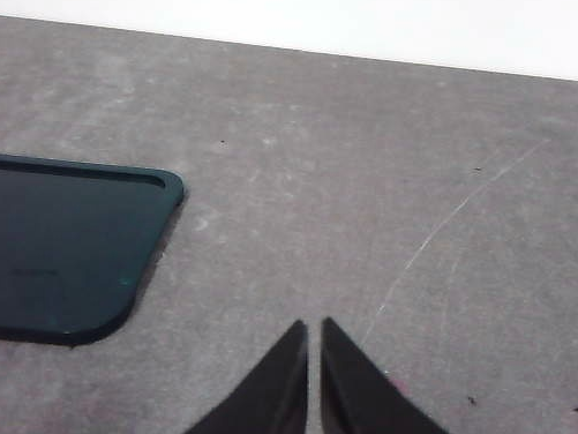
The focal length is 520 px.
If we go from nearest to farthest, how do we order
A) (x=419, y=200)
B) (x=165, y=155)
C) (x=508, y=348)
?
(x=508, y=348), (x=419, y=200), (x=165, y=155)

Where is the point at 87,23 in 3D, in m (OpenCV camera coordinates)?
(-0.267, -0.257, 0.705)

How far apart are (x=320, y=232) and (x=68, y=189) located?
176mm

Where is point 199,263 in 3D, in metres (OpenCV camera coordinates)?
(-0.055, 0.028, 0.320)

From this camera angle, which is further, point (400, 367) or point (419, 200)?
point (419, 200)

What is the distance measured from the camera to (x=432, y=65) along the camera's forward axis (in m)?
0.69

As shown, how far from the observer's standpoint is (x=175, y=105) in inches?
20.07

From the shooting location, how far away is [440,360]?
27.0 cm

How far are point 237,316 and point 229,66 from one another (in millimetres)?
409

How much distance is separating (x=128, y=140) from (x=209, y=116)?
3.39 inches

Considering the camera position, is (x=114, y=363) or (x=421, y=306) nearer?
(x=114, y=363)

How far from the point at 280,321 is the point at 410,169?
21.5 cm

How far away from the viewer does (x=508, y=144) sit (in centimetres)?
50.1

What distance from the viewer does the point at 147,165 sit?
1.352 ft

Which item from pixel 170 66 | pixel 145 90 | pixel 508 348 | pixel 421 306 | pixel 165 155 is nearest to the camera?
pixel 508 348

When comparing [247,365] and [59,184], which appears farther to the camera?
[59,184]

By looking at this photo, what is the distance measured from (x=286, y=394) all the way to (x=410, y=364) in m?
0.20

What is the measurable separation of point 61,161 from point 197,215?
0.383ft

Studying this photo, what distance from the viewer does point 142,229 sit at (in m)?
0.34

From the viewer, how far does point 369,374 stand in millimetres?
94

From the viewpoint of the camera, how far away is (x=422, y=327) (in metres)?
0.29

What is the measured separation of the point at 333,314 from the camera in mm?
292

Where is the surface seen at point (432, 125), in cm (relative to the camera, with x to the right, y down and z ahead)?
(14.6, -9.4, 52.6)
